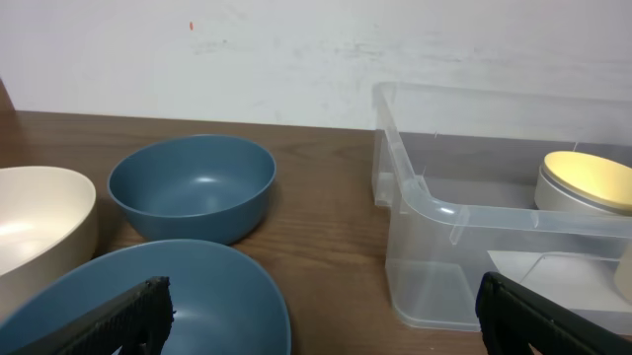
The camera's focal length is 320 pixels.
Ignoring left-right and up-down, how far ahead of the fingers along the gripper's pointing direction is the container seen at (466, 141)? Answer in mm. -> 348 millimetres ahead.
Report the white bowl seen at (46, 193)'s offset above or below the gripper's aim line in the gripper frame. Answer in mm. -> It's 89 millimetres down in the gripper's frame.
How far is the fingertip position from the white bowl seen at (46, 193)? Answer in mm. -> That's about 370 millimetres.
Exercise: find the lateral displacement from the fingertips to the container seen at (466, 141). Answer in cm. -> Should be 20.4 centimetres to the right.
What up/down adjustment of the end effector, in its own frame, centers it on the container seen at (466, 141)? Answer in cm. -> You'd move 7.6 centimetres down.
